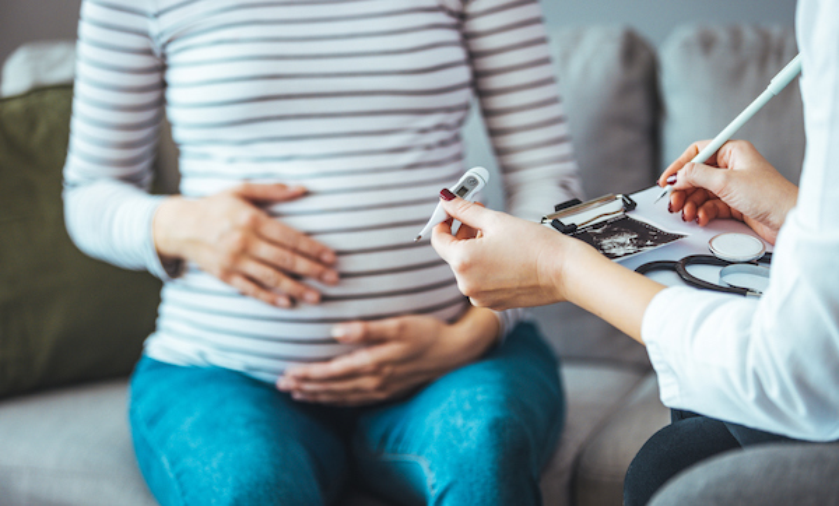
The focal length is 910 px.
Distance of the stethoscope from camera < 0.4 m? Answer in JSON.
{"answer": false}
Roughly how far is the stethoscope at <726, 257> from the clipboard clip at <586, 207> in the actual scene in metres? Answer in JSON.
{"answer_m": 0.138}
What's the camera's distance to the clipboard clip in metres? Answer in JSON.
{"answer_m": 0.855}
What's the distance from my viewpoint to the surface at <315, 256> in metres? Answer in JSON.
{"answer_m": 1.042}
what is distance between the surface at <315, 256> and the surface at <217, 358>
Report lengths in metres. Answer in JSON.
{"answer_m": 0.178}
Who's closer to the camera, the surface at <677, 297> or the surface at <217, 358>? Answer in JSON.
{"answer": "surface at <677, 297>"}
Could you check if the surface at <171, 6> is closer to the camera than 0.7 m? Answer in JSON.
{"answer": false}
Could you work out the distance between the surface at <171, 6> and the surface at <677, 297> in metres? Answer in JSON.
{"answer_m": 0.718}
